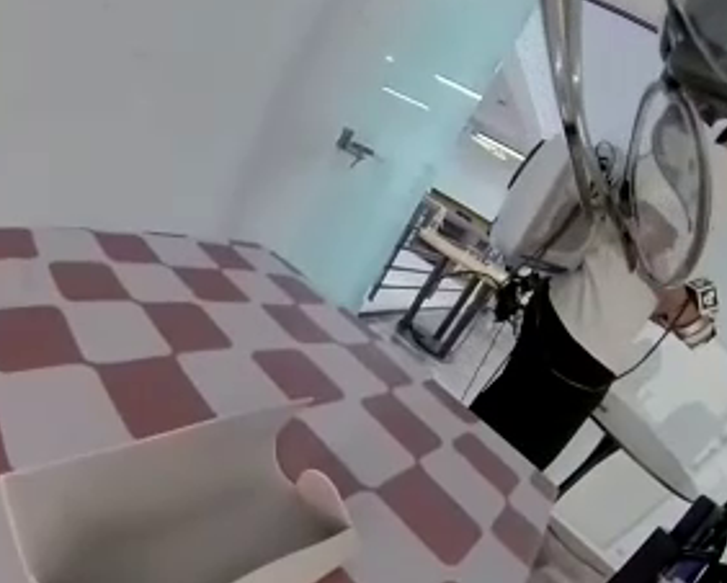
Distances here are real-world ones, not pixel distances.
Find the distance between pixel 194,321 and pixel 302,88.
About 3.8 feet

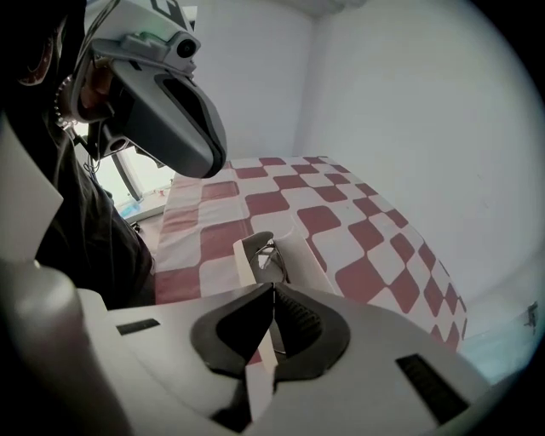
Find the distance between pixel 319,123 and pixel 260,152.
About 2.2 feet

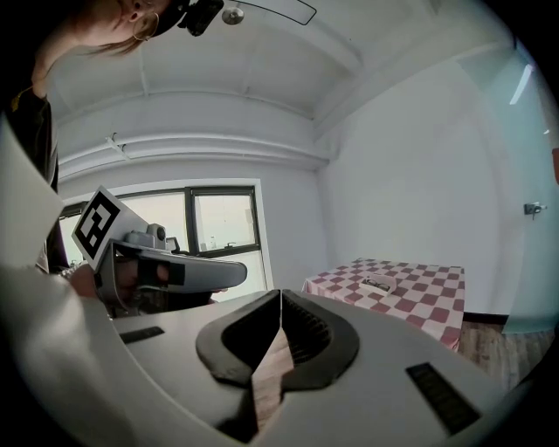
Find the distance between the case located at 379,284 and pixel 389,247.
About 3.3 feet

